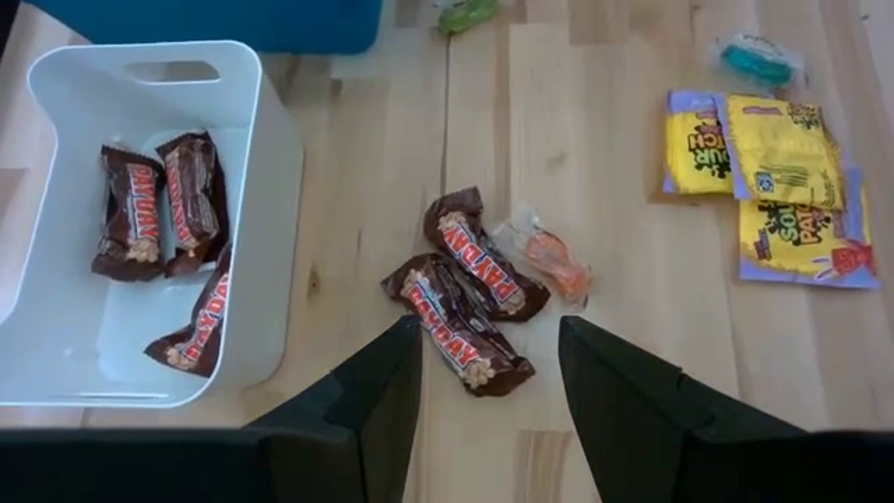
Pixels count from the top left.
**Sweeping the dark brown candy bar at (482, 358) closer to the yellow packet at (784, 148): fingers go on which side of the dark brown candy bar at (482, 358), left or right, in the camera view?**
left

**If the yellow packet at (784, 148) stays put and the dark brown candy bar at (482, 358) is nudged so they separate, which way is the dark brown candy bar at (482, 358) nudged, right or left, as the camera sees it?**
left

